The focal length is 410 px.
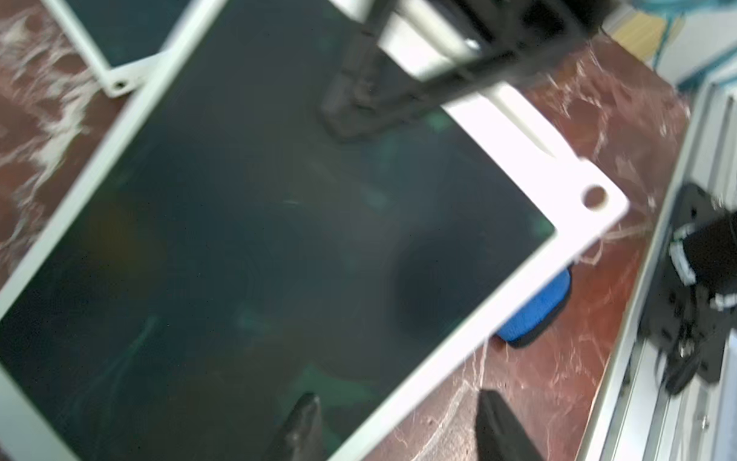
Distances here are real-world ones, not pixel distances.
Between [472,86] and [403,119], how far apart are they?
0.023 m

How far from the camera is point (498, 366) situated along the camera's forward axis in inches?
12.07

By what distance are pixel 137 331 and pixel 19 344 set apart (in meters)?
0.060

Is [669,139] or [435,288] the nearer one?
[435,288]

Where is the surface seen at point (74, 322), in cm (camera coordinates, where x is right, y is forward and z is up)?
(-11.4, 17.4, -3.2)

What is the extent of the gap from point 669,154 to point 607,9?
465 millimetres

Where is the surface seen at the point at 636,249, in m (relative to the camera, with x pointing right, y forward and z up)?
(0.261, 0.382, -0.016)

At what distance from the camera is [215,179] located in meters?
0.153

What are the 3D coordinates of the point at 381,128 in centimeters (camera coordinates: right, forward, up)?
(0.5, 12.7, 3.1)

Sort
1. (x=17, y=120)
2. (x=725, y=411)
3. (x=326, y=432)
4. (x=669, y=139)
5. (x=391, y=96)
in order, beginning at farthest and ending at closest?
(x=669, y=139) → (x=725, y=411) → (x=17, y=120) → (x=326, y=432) → (x=391, y=96)

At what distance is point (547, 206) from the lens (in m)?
0.127

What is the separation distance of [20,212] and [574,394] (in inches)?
15.51

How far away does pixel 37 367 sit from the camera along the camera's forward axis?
0.185m

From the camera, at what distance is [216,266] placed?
15.7 centimetres

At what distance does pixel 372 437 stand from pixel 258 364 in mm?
48

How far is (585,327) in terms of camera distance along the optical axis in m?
0.336

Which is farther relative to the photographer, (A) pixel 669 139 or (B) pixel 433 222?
(A) pixel 669 139

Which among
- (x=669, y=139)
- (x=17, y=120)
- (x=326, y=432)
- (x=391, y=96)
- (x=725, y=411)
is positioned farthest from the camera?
(x=669, y=139)

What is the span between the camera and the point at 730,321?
1.123 ft

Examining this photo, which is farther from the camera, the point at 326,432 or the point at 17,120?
the point at 17,120

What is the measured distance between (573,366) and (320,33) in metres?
0.302

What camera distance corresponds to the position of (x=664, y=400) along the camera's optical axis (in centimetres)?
32.4

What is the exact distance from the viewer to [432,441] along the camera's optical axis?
0.277 m
